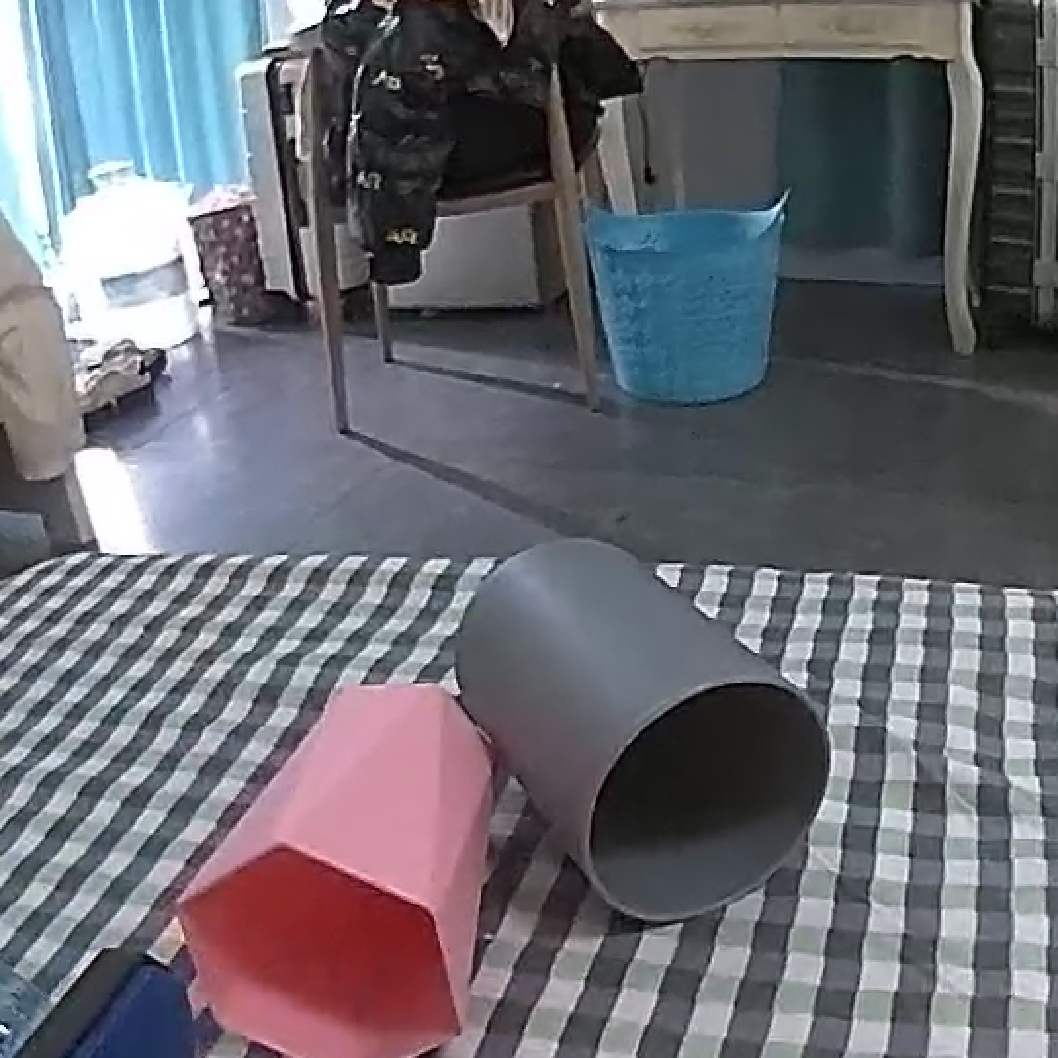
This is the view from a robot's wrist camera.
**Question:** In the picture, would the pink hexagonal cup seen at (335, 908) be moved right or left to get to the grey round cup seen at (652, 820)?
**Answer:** right

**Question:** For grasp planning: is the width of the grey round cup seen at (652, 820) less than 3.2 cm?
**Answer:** no

